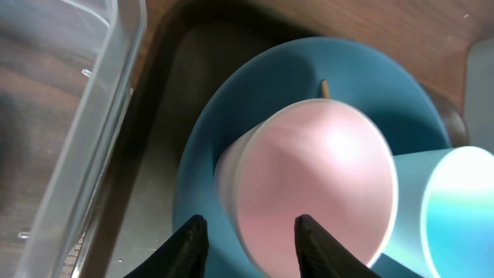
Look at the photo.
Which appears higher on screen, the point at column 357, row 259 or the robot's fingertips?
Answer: the robot's fingertips
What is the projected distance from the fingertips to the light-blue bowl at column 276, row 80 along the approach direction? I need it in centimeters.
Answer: about 9.6 cm
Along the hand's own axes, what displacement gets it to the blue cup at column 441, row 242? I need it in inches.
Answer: right 4.7 in, down 2.1 in, forward 1.6 in
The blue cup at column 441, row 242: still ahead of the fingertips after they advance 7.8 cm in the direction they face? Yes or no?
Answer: no
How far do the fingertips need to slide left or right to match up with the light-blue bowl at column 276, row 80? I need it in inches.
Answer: right 0.8 in
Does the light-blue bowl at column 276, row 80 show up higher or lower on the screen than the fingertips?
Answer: higher
